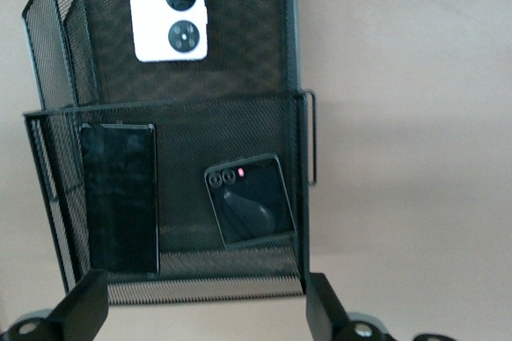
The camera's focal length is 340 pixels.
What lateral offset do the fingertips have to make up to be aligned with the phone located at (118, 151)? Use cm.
left by 9
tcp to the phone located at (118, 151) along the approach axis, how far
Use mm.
158
